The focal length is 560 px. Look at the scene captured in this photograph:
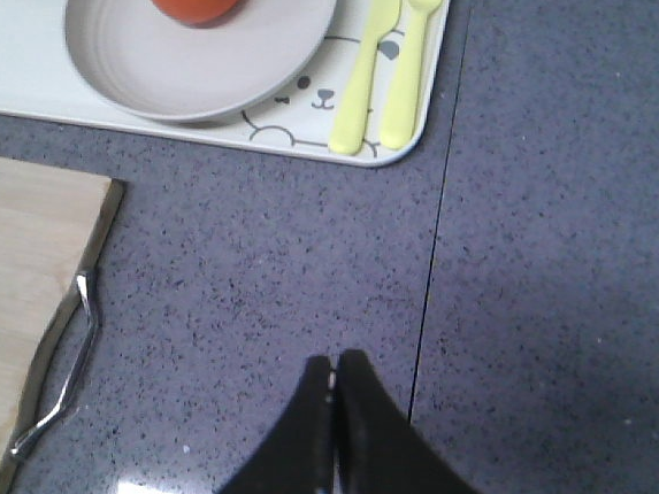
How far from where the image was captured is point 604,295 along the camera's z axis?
32.0 centimetres

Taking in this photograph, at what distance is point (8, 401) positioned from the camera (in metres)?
0.330

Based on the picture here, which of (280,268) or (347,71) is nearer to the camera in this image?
(280,268)

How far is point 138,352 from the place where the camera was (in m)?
0.346

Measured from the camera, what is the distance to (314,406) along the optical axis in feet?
0.297

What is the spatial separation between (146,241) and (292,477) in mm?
321

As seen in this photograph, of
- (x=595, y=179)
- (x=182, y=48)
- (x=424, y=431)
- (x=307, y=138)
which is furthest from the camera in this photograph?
(x=182, y=48)

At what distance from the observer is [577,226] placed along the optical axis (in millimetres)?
336

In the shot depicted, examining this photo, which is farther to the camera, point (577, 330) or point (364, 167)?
point (364, 167)

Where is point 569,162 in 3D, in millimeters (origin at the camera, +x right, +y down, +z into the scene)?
(148, -52, 349)

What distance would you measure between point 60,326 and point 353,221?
19.1cm

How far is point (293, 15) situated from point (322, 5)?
0.072ft

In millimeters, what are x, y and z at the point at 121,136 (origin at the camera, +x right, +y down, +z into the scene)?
(-146, -78, 400)

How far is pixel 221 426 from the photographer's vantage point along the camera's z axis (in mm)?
325

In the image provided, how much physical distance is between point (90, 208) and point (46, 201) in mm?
31

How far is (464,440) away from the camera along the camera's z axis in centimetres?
30.5

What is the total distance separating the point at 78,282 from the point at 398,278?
19.6 centimetres

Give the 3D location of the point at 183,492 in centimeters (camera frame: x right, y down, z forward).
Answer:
(-8.0, 13.5, 31.6)

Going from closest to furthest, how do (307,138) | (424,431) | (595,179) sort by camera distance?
(424,431) < (595,179) < (307,138)

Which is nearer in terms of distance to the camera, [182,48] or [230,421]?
[230,421]

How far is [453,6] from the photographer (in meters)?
0.399

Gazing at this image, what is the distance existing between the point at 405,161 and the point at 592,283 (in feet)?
0.435

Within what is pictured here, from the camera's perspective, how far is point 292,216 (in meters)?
0.362
